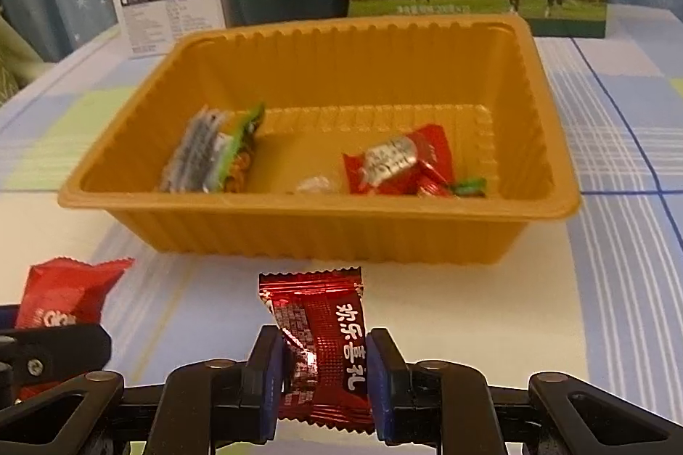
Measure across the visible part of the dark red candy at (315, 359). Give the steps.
True size ~ 4.4 cm
Endpoints: (309, 273), (321, 425)
Size in the image = sqrt((321 - 309)**2 + (425 - 273)**2) = 152 px
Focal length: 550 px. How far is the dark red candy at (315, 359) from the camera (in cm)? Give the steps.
Depth = focal length * true size / size in the image = 550 * 4.4 / 152 = 15.9 cm
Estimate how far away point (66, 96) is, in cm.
55.7
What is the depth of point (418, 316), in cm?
26.9
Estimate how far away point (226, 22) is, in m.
0.586
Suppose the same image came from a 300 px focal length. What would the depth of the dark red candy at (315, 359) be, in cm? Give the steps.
Depth = focal length * true size / size in the image = 300 * 4.4 / 152 = 8.7 cm
